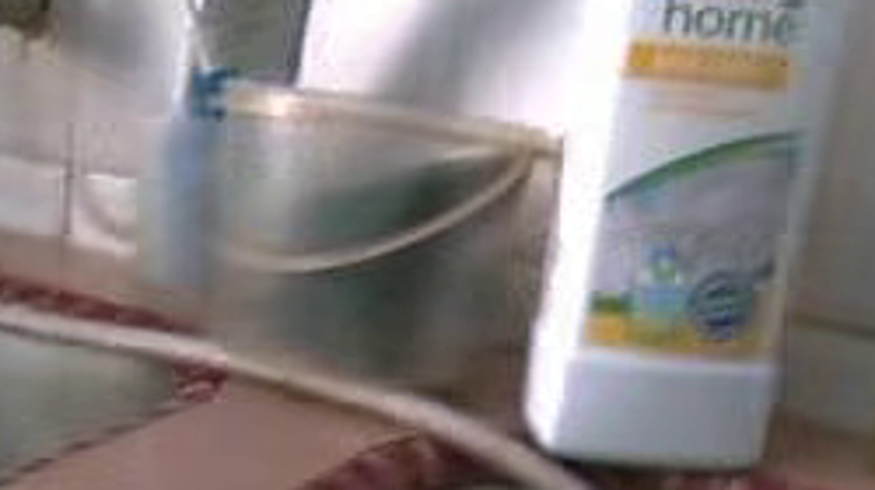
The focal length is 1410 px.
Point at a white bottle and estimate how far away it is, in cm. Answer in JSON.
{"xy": [705, 71], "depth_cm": 40.3}
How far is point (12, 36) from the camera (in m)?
0.653
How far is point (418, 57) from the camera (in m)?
0.551
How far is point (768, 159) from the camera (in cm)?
41.3
